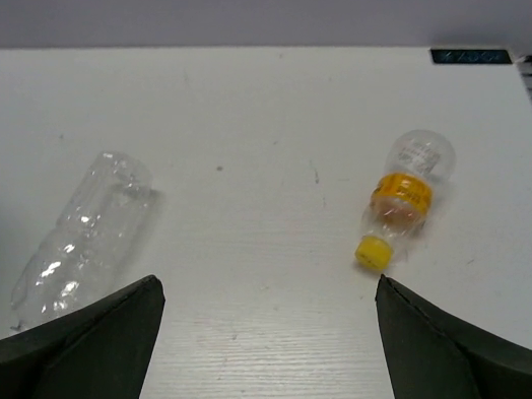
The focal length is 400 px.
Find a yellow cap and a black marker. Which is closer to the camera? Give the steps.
Yellow cap: pixel (374, 253), depth ≈ 37.0 cm
Black marker: pixel (470, 55), depth ≈ 54.7 cm
Comparison: 37.0 < 54.7
Closer to the camera: yellow cap
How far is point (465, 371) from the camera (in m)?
0.077
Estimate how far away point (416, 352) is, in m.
0.105
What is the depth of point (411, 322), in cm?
10.9
